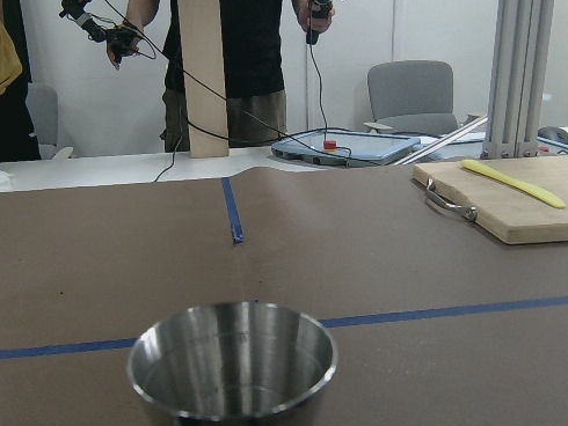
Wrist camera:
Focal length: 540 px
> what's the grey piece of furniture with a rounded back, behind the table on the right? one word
chair
> Quick check: how far is the point at (101, 262) from the spot at (233, 391)? (Unit: millimetres) Answer in a sentence.
That's roughly 348mm.
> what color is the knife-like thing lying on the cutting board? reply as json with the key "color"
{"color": "yellow"}
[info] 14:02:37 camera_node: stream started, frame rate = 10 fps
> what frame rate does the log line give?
10 fps
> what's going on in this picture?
a shiny metal cup sits at the front of a brown-covered table marked with blue tape, with a wooden board off to the right and a person holding some wired devices in the background.
